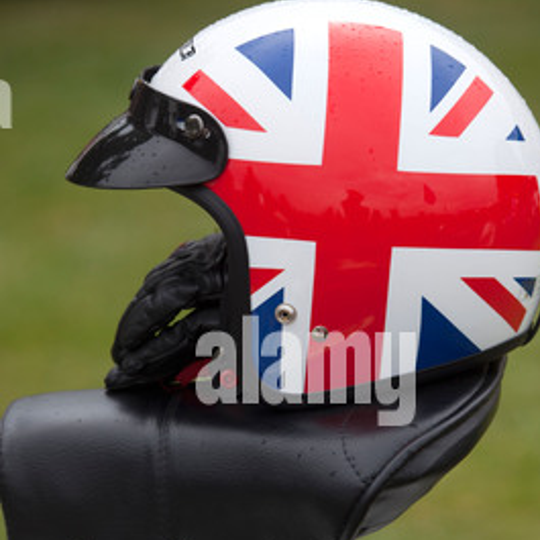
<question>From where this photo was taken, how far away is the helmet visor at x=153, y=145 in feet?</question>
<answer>4.4</answer>
